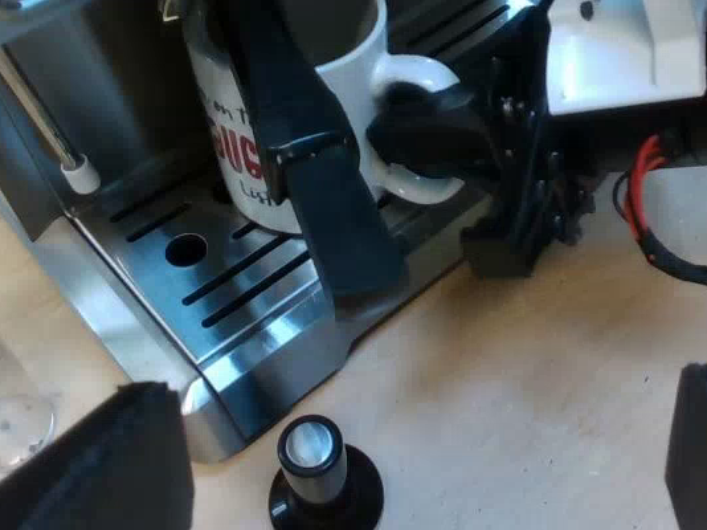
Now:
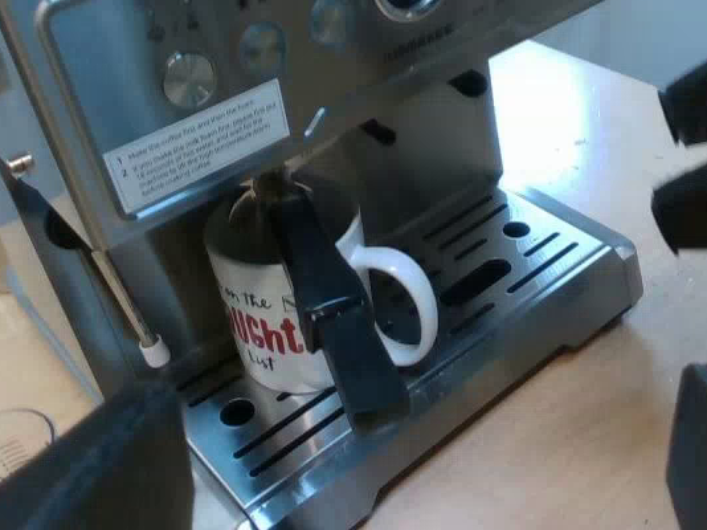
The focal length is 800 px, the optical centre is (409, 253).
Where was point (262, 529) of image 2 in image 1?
[218, 387]
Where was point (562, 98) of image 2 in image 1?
out of view
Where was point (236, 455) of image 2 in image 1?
[185, 301]
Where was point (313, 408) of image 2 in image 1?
[281, 246]
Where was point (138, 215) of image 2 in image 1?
[22, 3]
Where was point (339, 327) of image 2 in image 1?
[313, 177]
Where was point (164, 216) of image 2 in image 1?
[64, 6]
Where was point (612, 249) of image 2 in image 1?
hidden
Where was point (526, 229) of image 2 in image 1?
hidden
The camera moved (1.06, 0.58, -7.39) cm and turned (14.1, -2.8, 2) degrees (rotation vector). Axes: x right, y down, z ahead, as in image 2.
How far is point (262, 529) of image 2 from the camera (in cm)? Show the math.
Match in image 1: (218, 387)
Lens distortion: small
With the camera's turn undone = (218, 387) rotated by (-14.1, 2.8, -2) degrees = (255, 607)
Disparity in y = 607 - 529 = 78 px
Pixels from centre = 607 - 253 = 354 px
Depth = (focal length · move down - pixels from centre · move ahead) / disparity = (800 · 0.58 - 354 · (-7.39)) / 78 = (464 - (-2616.06)) / 78 = 3080.06 / 78 = 39.5 cm
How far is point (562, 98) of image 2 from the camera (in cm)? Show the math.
Match in image 1: out of view, so can't triangulate
Depth ≈ 78.3 cm
